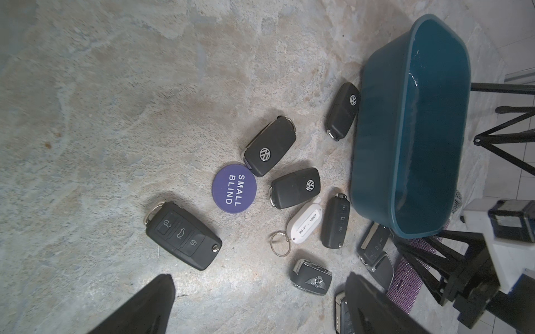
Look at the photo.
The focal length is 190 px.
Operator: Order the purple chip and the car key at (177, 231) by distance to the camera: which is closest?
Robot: car key
